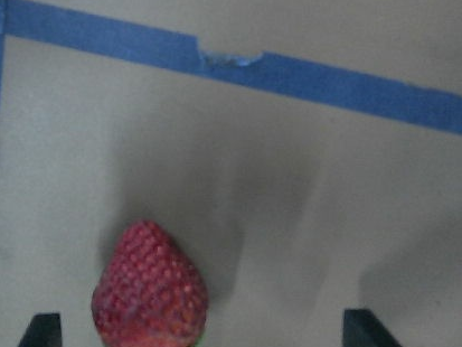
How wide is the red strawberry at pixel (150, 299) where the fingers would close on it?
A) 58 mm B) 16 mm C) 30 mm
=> C) 30 mm
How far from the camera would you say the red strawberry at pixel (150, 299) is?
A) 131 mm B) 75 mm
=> A) 131 mm
